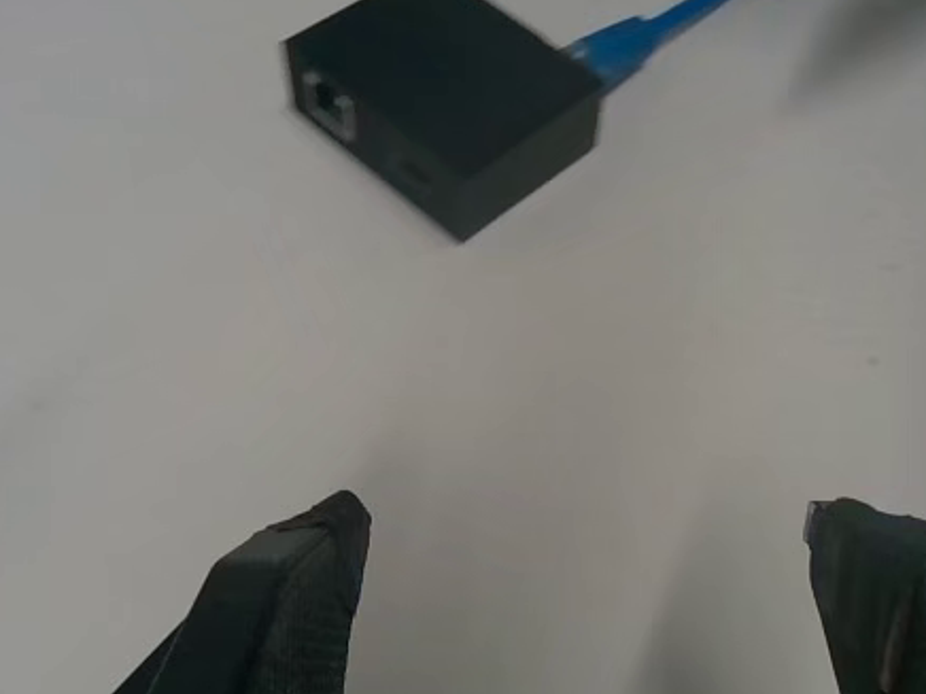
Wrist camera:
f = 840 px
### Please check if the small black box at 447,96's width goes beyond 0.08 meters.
No

